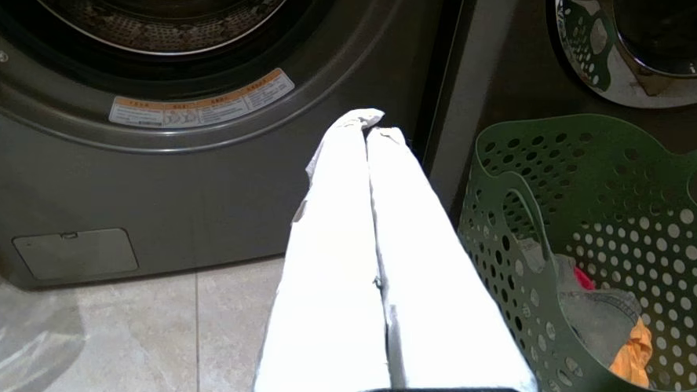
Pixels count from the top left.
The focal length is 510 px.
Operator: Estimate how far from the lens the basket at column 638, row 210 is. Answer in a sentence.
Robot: From the look of it, the basket at column 638, row 210 is 0.754 m from the camera.
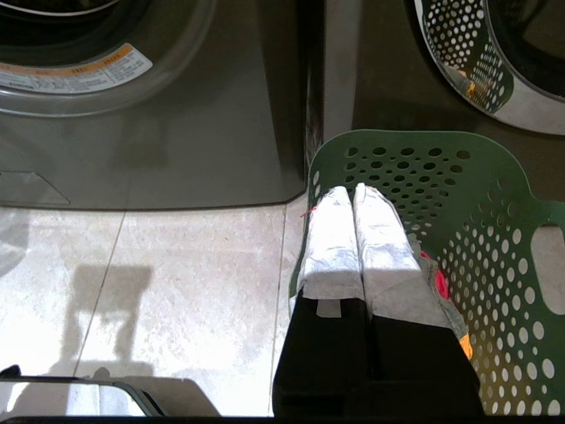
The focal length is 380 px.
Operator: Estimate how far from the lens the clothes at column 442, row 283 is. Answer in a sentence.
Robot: From the look of it, the clothes at column 442, row 283 are 0.616 m from the camera.
